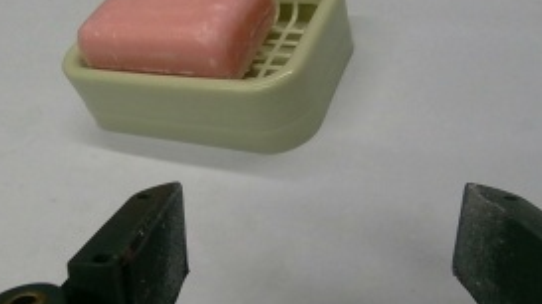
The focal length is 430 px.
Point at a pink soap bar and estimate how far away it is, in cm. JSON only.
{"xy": [181, 22], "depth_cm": 17.2}
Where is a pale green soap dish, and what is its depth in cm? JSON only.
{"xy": [259, 112], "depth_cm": 16.4}
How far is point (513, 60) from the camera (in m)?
0.18
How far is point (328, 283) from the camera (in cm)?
14.2
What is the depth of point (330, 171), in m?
0.17
